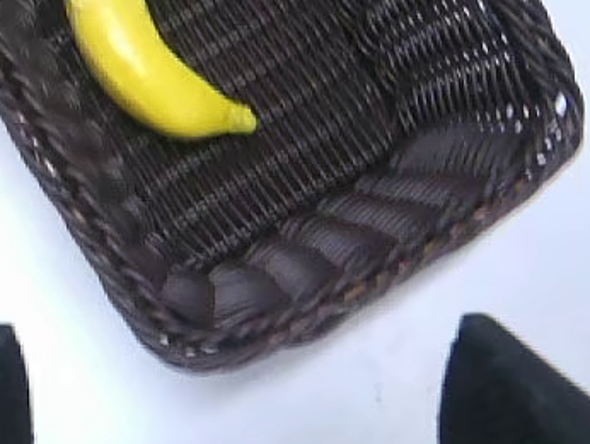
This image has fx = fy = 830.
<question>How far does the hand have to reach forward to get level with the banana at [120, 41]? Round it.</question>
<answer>Estimated 9 inches.</answer>
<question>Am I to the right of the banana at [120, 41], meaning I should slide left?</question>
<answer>Yes</answer>
